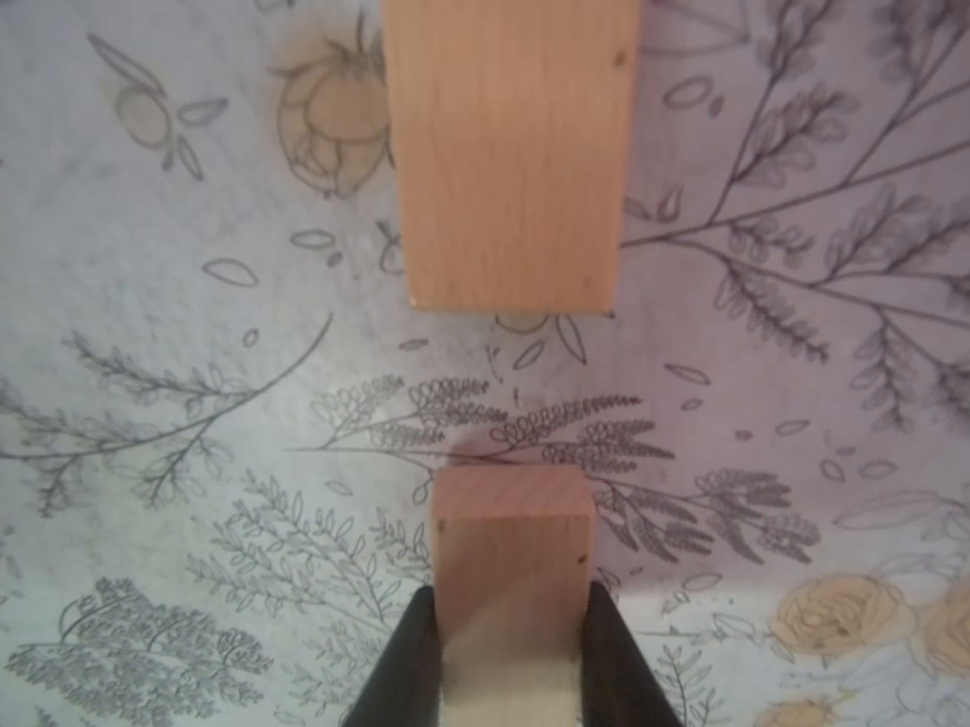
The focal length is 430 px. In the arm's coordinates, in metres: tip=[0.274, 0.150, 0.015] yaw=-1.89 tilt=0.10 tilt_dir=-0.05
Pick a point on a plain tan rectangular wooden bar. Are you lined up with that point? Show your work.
Plain tan rectangular wooden bar: at (512, 541)
Spot straight below the gripper: (510, 614)
Error right in the image ≈ 0.000 m
Error up in the image ≈ 0.028 m
Image right, in the arm's axes = (cos(yaw), sin(yaw)) = (cos(-1.89), sin(-1.89)) = (-0.314, -0.949)
Image up, in the arm's axes = (-sin(yaw), cos(yaw)) = (0.949, -0.314)
Move = error right * image right + error up * image up = 0.000 * (-0.314, -0.949) + 0.028 * (0.949, -0.314) = (0.027, -0.009) m
New position = tip + move = (0.274, 0.150) + (0.027, -0.009) = (0.301, 0.141) m
Distance to move = sqrt(0.027^2 + (-0.009)^2) = 0.028 m
Lined up (within 0.02 m)? 0.028 >= 0.02, so no
